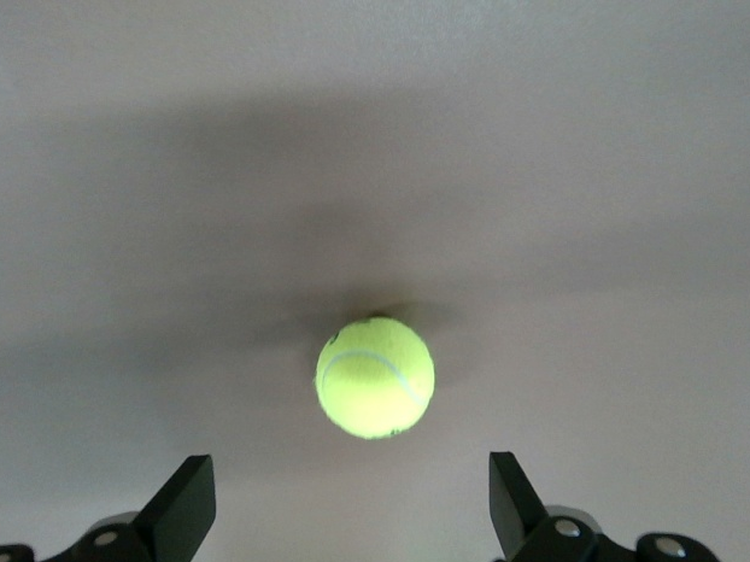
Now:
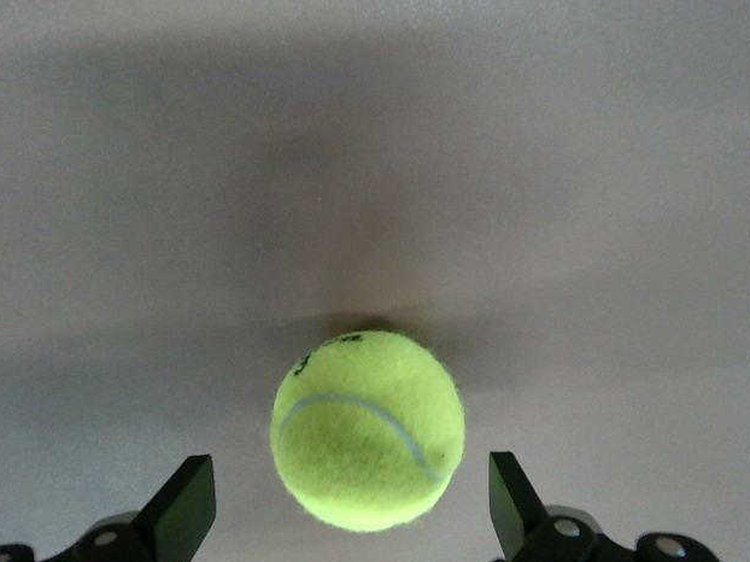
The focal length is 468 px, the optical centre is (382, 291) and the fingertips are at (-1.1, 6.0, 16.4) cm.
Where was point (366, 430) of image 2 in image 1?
[374, 369]
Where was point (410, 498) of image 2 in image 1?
[402, 412]
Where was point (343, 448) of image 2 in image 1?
[361, 379]
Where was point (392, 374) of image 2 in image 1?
[388, 339]
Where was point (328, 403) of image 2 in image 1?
[351, 356]
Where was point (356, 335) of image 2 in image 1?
[366, 320]
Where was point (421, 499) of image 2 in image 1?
[409, 415]
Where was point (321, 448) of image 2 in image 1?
[348, 379]
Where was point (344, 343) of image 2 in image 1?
[359, 324]
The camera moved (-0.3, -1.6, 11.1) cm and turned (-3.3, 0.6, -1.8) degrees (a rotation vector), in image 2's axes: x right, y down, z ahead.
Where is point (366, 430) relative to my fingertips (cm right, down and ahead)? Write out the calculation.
Same point in image 1: (374, 369)
Lens distortion: small
Corrected for the turn = (374, 369) rotated by (3.3, -0.6, 1.8) degrees = (367, 341)
Disparity in y = 341 - 430 = -89 px
Pixels from centre = 341 - 291 = 50 px
Depth = (focal length * move down - pixels from centre * move ahead) / disparity = (468 * (-1.6) - 50 * 11.1) / (-89) = (-748.8 - 555) / (-89) = -1303.8 / (-89) = 14.6 cm
Right of the camera = (x - centre x) * depth / focal length = (366 - 382) * 14.6 / 468 = -0.5 cm
Down from the camera = (y - centre y) * depth / focal length = (430 - 291) * 14.6 / 468 = 4.3 cm
Offset = (right, down, depth) - fingertips = (-0.5, 4.3, 14.6) - (-1.1, 6.0, 16.4) = (0.6, -1.7, -1.8) cm
Between the fingers? maybe
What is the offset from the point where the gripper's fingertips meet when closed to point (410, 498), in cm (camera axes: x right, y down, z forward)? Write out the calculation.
Same point in image 1: (402, 412)
Lens distortion: small
Corrected for the turn = (402, 412) rotated by (3.3, -0.6, 1.8) degrees = (394, 384)
Disparity in y = 384 - 498 = -114 px
Pixels from centre = 384 - 291 = 93 px
Depth = (focal length * move down - pixels from centre * move ahead) / disparity = (468 * (-1.6) - 93 * 11.1) / (-114) = (-748.8 - 1032.3) / (-114) = -1781.1 / (-114) = 15.6 cm
Right of the camera = (x - centre x) * depth / focal length = (410 - 382) * 15.6 / 468 = 0.9 cm
Down from the camera = (y - centre y) * depth / focal length = (498 - 291) * 15.6 / 468 = 6.9 cm
Offset = (right, down, depth) - fingertips = (0.9, 6.9, 15.6) - (-1.1, 6.0, 16.4) = (2.0, 0.9, -0.8) cm
Between the fingers? yes
